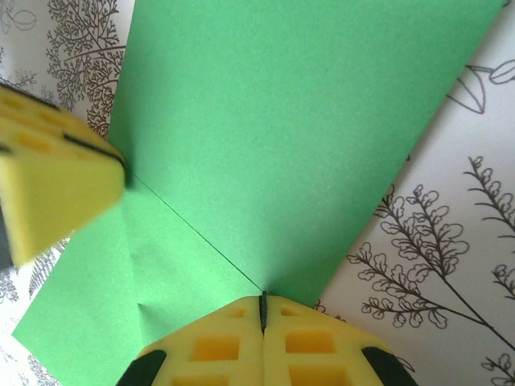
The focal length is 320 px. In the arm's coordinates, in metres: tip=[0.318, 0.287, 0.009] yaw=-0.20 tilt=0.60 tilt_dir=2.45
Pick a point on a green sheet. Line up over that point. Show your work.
Green sheet: at (269, 118)
Going straight down, the gripper lands at: (266, 310)
Error right in the picture ≈ 0.002 m
Error up in the picture ≈ 0.056 m
Picture right, in the arm's axes = (cos(yaw), sin(yaw)) = (cos(-0.20), sin(-0.20)) = (0.980, -0.199)
Picture up, in the arm's axes = (-sin(yaw), cos(yaw)) = (0.199, 0.980)
Move = error right * picture right + error up * picture up = 0.002 * (0.980, -0.199) + 0.056 * (0.199, 0.980) = (0.013, 0.054) m
Goal = tip + move = (0.318, 0.287) + (0.013, 0.054) = (0.331, 0.341) m
Length of the move = sqrt(0.013^2 + 0.054^2) = 0.056 m
Lined up before the move (within 0.02 m)? 0.056 >= 0.02, so no
